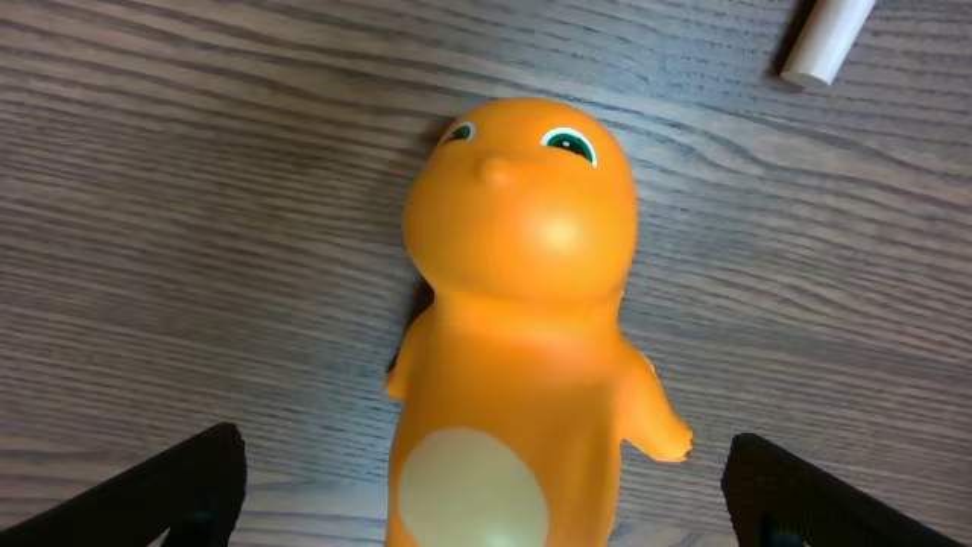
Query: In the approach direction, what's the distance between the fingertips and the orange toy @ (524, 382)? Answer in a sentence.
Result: Measured along the approach axis, the fingertips are short of the orange toy @ (524, 382) by 25 mm.
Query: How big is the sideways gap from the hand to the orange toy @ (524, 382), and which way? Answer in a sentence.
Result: The left/right gap between the gripper fingers and the orange toy @ (524, 382) measures 10 mm right.
